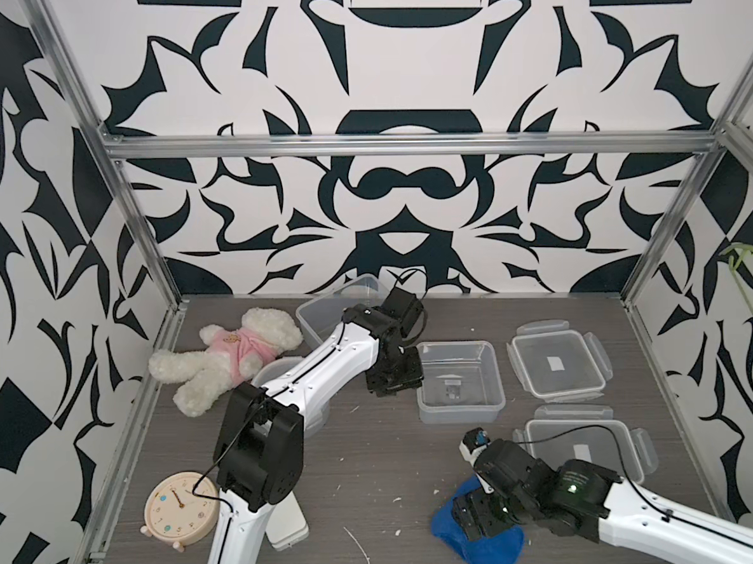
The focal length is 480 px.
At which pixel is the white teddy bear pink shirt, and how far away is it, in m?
(229, 357), 0.994 m
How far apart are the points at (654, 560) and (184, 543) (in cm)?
70.7
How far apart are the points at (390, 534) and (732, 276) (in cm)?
78.9
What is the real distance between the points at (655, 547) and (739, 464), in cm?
56.4
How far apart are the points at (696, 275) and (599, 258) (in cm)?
22.1
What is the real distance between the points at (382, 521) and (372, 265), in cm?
61.3
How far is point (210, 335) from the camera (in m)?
1.073
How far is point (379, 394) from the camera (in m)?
0.869
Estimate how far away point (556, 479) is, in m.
0.584
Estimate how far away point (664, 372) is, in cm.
113.6
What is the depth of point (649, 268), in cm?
117.6
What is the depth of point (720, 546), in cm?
46.3
